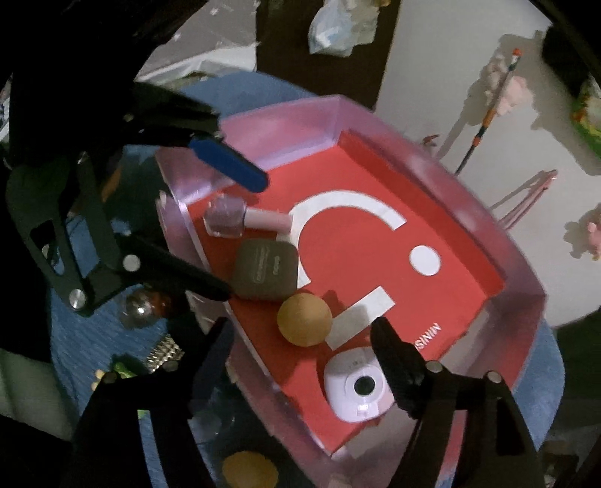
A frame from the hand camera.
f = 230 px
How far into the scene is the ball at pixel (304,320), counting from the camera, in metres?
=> 0.153 m.
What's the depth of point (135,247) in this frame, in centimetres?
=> 7.4 cm.
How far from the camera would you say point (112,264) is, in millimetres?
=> 66 mm.
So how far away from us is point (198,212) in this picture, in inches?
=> 8.3 in.
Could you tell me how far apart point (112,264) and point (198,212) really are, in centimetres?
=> 15.6 cm.
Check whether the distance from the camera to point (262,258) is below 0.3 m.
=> Yes.
